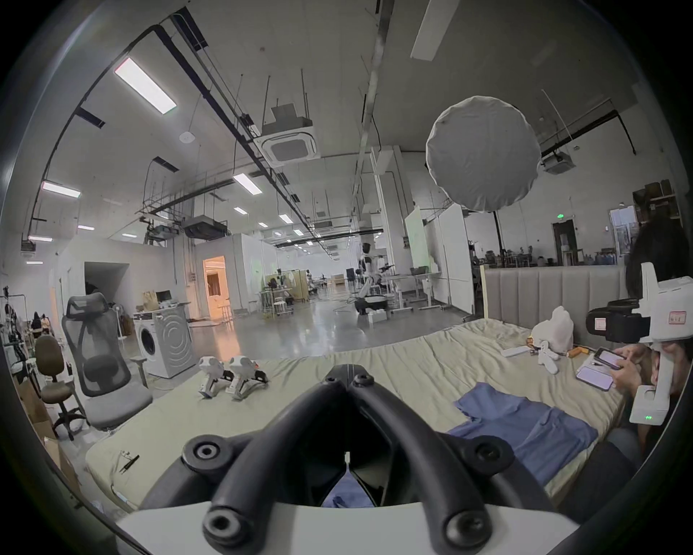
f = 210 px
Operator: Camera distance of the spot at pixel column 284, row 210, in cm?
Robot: Approximately 770.4 cm.
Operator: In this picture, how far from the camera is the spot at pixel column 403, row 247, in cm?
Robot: Maybe 614.0 cm.
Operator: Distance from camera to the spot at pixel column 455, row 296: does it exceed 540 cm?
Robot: no
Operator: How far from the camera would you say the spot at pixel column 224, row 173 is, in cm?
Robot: Estimated at 549.4 cm.
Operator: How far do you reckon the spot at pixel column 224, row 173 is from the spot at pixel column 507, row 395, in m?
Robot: My estimate is 7.866 m.
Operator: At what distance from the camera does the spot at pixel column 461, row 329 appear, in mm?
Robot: It's 1166 mm away.
